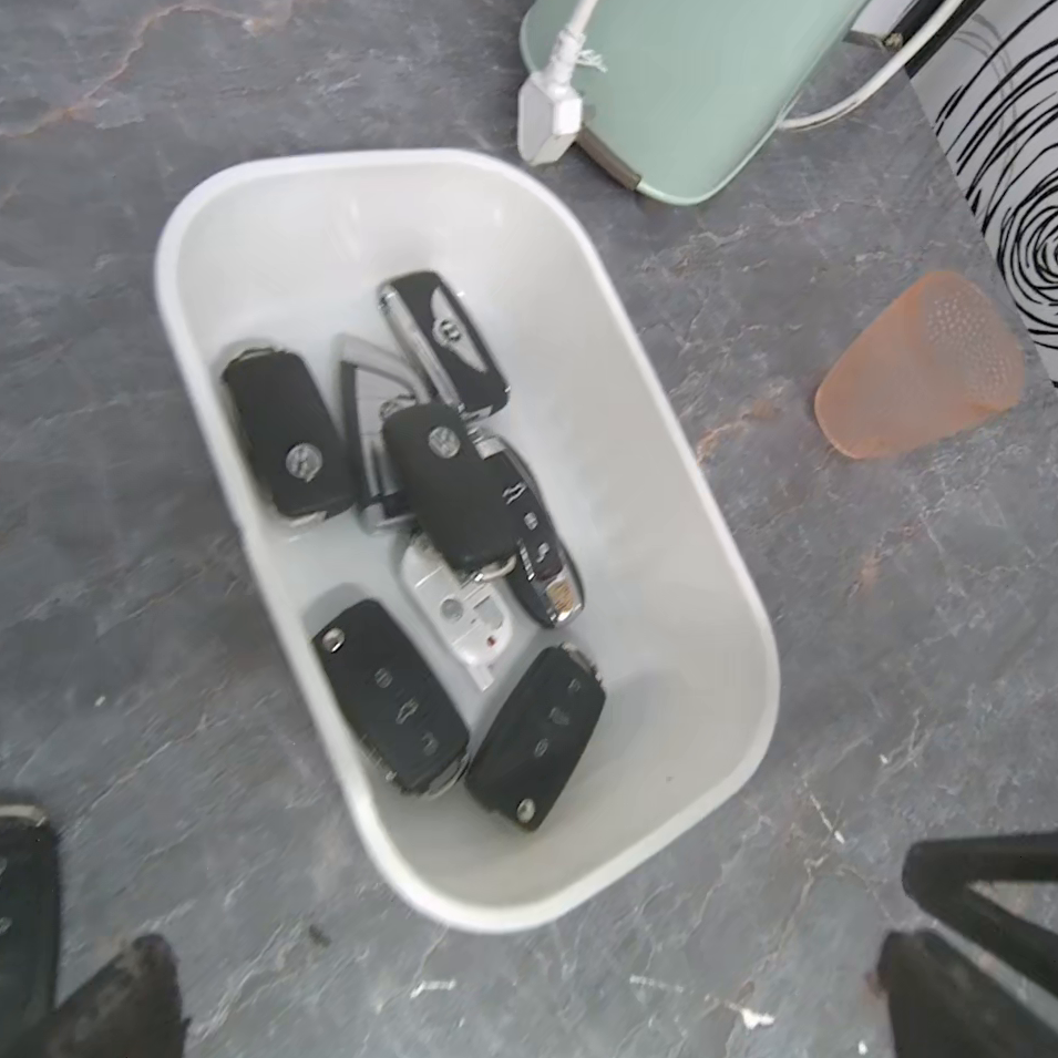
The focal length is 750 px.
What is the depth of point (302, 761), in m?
0.260
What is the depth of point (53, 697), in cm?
23.6
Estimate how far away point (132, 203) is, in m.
0.299
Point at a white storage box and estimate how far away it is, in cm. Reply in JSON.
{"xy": [283, 244], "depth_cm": 27.9}
